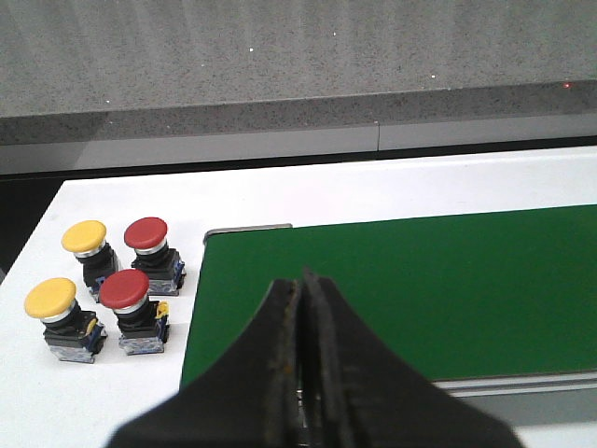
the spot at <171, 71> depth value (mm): 613
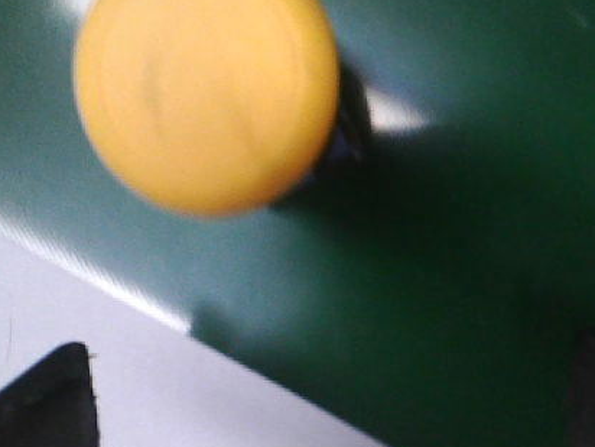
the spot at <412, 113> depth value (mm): 171
